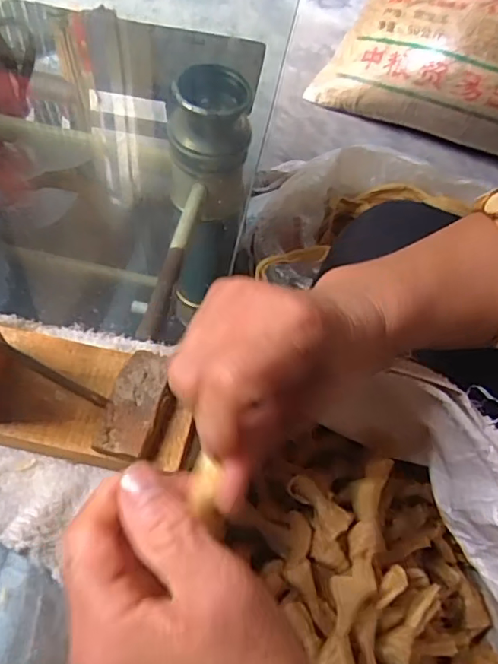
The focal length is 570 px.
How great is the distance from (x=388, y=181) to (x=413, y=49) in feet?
1.460

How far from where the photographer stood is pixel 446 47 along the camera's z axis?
3.359 feet

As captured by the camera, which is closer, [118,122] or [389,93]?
[118,122]

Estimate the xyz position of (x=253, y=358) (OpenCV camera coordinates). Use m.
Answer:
(0.002, 0.010, 0.220)

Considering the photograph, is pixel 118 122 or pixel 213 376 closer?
pixel 213 376

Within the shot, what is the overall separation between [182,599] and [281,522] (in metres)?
0.247

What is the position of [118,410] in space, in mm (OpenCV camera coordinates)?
(-66, 38, 291)

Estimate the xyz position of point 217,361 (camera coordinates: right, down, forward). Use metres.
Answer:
(-0.012, 0.011, 0.224)

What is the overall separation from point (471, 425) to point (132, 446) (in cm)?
20.5

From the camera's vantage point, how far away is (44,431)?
29.5 centimetres

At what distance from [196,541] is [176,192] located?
437mm

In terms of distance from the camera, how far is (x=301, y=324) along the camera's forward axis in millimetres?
231

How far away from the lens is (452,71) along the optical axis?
1.019 meters

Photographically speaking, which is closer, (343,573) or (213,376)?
(213,376)

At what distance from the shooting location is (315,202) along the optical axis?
28.23 inches

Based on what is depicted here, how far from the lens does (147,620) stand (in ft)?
0.635

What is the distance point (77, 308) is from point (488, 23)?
928mm

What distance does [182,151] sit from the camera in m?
0.527

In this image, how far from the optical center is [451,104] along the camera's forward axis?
1.049m

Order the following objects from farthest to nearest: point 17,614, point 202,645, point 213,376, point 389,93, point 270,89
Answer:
point 270,89
point 389,93
point 17,614
point 213,376
point 202,645

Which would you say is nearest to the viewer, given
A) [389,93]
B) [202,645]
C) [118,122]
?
[202,645]

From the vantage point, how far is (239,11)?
4.389 ft

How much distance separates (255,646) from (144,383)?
0.143 m
